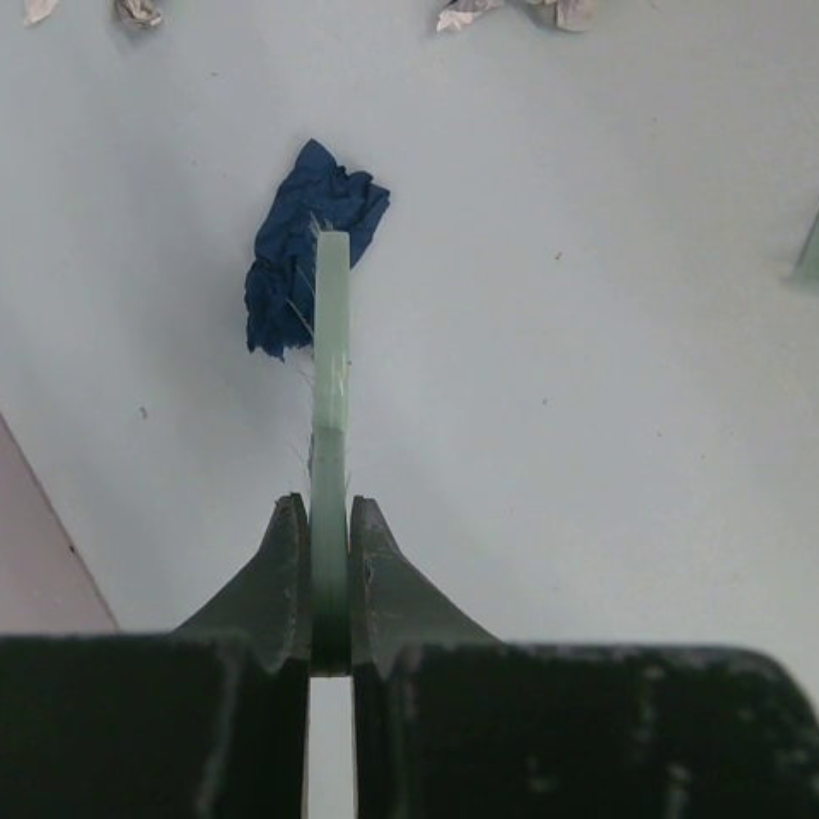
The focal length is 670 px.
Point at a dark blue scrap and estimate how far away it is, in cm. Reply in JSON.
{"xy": [328, 197], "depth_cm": 34.4}
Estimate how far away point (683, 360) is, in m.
0.31
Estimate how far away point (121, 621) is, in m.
0.46
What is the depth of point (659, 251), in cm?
30.8
